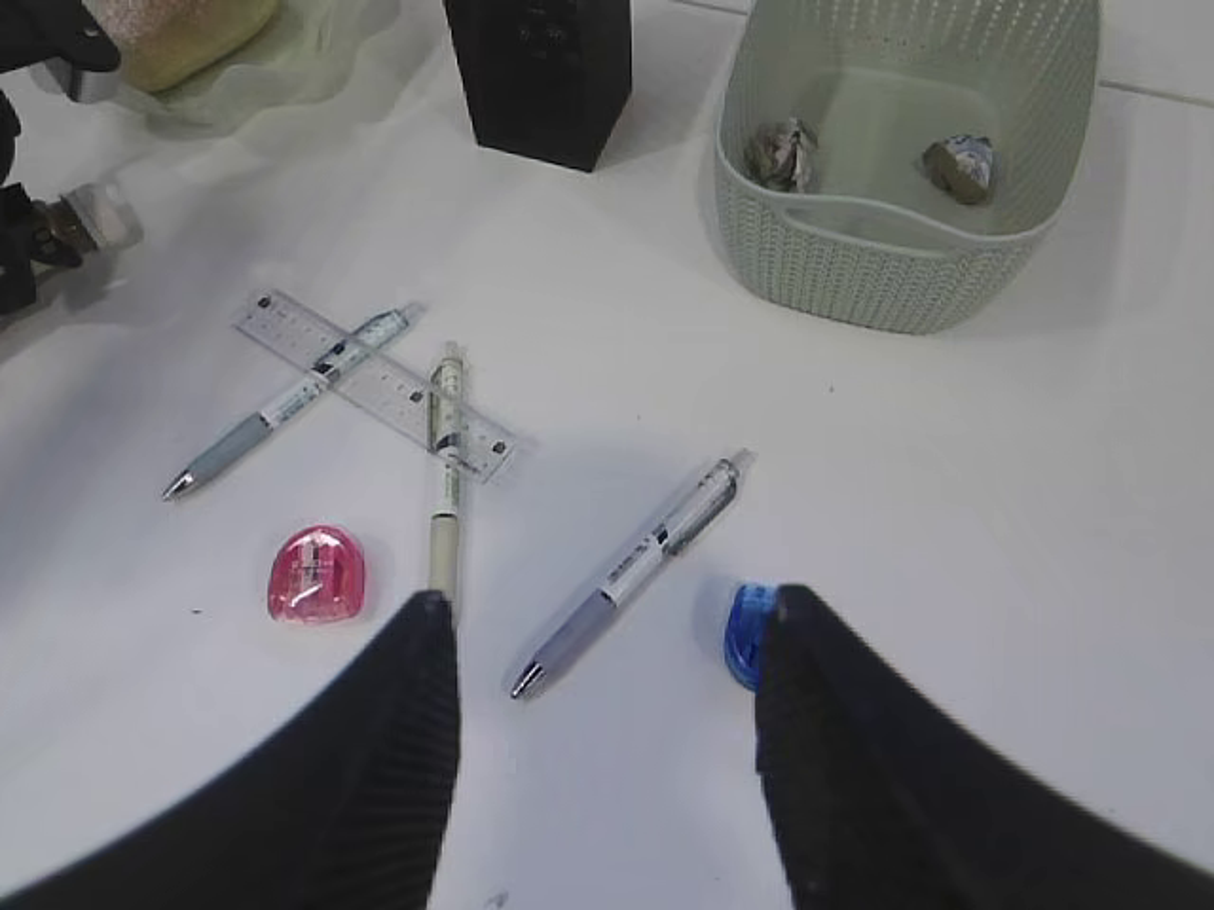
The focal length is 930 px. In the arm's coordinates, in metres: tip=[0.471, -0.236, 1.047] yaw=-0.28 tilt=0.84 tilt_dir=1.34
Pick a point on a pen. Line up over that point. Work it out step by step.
Pen: at (714, 491)
Spot straight below the gripper: (630, 757)
Offset right in the picture ≈ 0.040 m
Offset up in the picture ≈ 0.110 m
Picture right, in the arm's axes = (cos(yaw), sin(yaw)) = (cos(-0.28), sin(-0.28)) = (0.961, -0.276)
Picture up, in the arm's axes = (-sin(yaw), cos(yaw)) = (0.276, 0.961)
Move = offset right * picture right + offset up * picture up = 0.040 * (0.961, -0.276) + 0.110 * (0.276, 0.961) = (0.069, 0.095) m
Target = tip + move = (0.471, -0.236) + (0.069, 0.095) = (0.540, -0.141) m
Distance to move = sqrt(0.069^2 + 0.095^2) = 0.117 m
Lined up already (within 0.02 m)? 0.117 >= 0.02, so no
